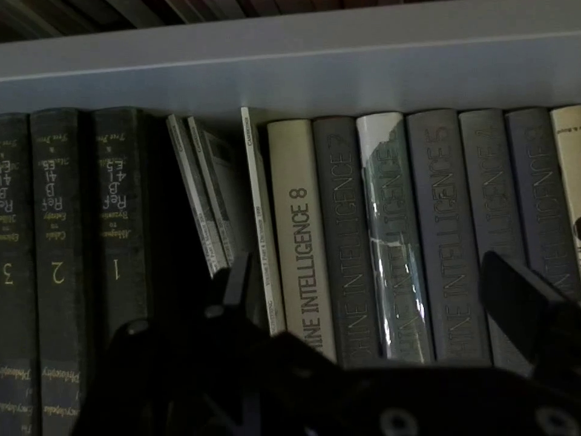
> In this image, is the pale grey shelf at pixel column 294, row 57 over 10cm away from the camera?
yes
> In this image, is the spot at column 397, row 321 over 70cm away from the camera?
no
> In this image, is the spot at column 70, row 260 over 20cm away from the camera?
yes
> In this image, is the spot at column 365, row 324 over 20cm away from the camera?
yes
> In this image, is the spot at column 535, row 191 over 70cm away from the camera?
no
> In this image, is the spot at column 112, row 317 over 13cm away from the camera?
yes
